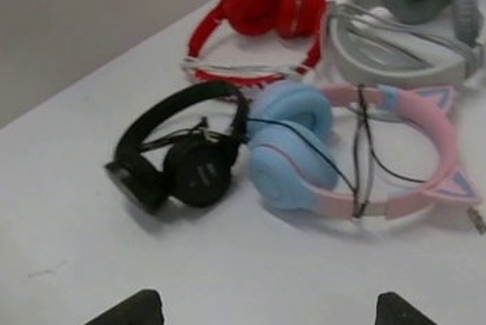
If the padded ear cup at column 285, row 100 is tapped gently on its right side as the camera sees it, so it shifts a bit, are the headphones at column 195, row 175 and the padded ear cup closer together or further apart afterwards?
(A) further apart (B) closer together
(B)
To guard the padded ear cup against a sideways collision with the headphones, on which side of the padded ear cup should a bumper go, left or right?
(A) left (B) right
(A)
